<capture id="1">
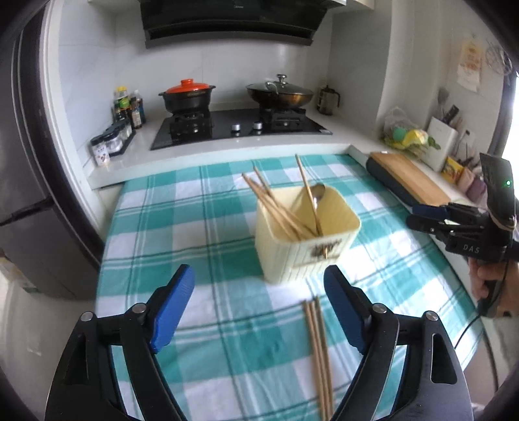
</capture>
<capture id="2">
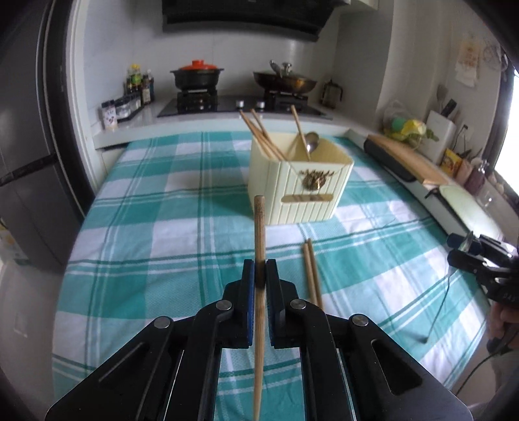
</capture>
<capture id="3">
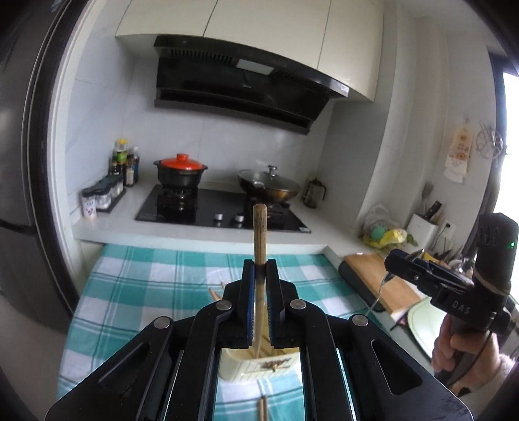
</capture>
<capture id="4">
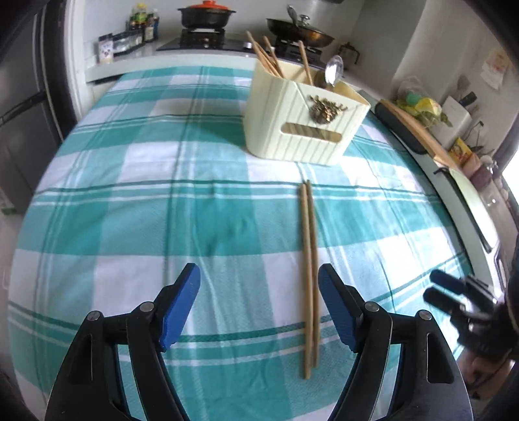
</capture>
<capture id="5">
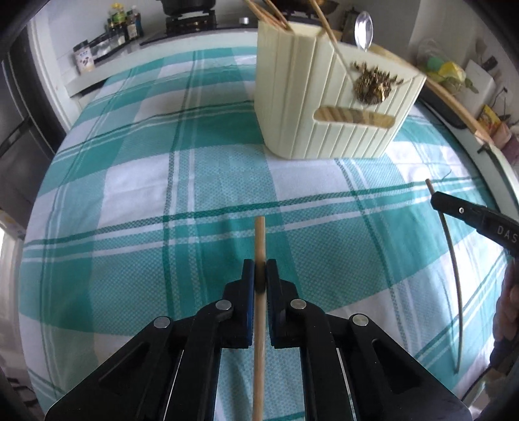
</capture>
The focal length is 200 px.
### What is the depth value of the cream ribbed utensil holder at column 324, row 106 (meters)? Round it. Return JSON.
{"answer_m": 0.14}

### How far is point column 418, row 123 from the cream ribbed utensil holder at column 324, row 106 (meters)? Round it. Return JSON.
{"answer_m": 0.34}

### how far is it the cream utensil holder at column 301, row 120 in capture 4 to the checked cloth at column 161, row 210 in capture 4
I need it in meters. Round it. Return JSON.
{"answer_m": 0.20}

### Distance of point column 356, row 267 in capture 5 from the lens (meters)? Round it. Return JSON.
{"answer_m": 0.15}

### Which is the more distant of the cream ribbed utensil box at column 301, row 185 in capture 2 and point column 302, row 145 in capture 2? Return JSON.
{"answer": "point column 302, row 145 in capture 2"}

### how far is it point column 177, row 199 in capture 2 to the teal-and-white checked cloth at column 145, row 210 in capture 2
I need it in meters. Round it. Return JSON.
{"answer_m": 0.07}

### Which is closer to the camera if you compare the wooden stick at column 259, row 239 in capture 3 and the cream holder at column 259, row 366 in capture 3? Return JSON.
{"answer": "wooden stick"}

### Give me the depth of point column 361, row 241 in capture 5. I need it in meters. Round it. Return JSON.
{"answer_m": 0.16}

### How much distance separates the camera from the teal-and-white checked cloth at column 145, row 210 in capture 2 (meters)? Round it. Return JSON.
{"answer_m": 0.35}

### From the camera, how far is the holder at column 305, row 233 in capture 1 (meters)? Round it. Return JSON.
{"answer_m": 0.37}

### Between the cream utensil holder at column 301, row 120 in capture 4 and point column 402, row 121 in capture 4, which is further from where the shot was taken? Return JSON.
{"answer": "point column 402, row 121 in capture 4"}

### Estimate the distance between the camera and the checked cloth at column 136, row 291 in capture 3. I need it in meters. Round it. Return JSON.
{"answer_m": 0.44}

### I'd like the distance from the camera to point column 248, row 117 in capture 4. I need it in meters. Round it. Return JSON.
{"answer_m": 0.29}

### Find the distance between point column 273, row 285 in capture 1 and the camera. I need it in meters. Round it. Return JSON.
{"answer_m": 0.36}

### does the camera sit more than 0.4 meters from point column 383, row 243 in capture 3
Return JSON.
{"answer": true}

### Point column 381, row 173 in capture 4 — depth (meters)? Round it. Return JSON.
{"answer_m": 0.35}

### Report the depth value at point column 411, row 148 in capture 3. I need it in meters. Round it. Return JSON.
{"answer_m": 0.79}

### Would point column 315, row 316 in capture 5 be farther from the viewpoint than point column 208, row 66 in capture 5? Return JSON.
{"answer": false}

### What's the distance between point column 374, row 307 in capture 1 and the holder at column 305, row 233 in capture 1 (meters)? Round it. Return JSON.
{"answer_m": 0.30}

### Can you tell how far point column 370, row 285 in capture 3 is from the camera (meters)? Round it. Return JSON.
{"answer_m": 0.58}

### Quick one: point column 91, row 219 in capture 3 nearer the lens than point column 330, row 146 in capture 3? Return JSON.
{"answer": true}

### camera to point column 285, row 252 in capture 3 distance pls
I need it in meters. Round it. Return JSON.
{"answer_m": 0.78}

